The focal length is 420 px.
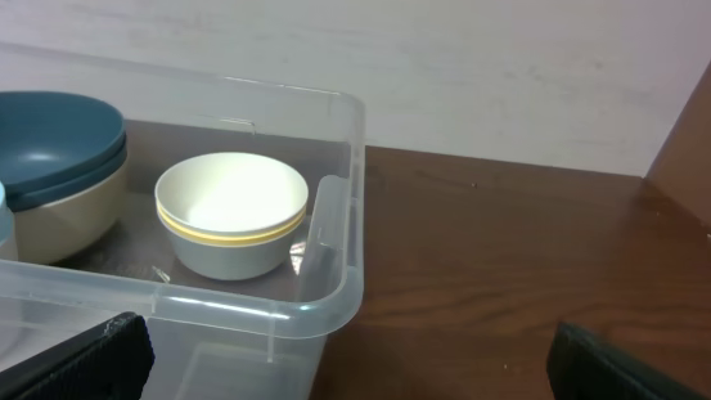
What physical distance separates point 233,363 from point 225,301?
4.0 centimetres

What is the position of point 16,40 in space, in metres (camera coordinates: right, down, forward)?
(-0.431, -0.202, 0.512)

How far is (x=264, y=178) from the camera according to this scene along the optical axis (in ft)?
1.18

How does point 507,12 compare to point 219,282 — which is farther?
point 507,12

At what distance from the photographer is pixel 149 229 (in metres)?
0.38

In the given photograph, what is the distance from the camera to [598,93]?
0.56 meters

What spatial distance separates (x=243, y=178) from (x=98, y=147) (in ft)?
0.43

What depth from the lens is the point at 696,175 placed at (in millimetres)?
564

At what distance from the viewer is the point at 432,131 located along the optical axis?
0.59 meters

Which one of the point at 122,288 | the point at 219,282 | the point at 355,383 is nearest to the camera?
the point at 122,288

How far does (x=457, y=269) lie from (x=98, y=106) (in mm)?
351

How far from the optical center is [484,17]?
50.6 centimetres

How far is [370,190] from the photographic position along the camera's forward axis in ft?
1.67

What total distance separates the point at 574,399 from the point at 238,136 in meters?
0.35

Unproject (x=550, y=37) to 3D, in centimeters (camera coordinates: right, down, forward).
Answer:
(24.2, -20.1, 52.0)

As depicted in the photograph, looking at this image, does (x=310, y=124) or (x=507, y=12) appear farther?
(x=507, y=12)

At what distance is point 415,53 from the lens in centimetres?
52.7

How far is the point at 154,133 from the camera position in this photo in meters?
0.38

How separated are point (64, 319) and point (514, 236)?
416 mm

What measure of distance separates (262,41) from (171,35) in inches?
4.48

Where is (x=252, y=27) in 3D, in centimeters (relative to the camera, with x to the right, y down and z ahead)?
(-12.6, -21.1, 50.7)

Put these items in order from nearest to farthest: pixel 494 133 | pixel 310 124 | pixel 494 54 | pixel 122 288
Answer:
pixel 122 288, pixel 310 124, pixel 494 54, pixel 494 133

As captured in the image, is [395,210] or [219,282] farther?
[395,210]
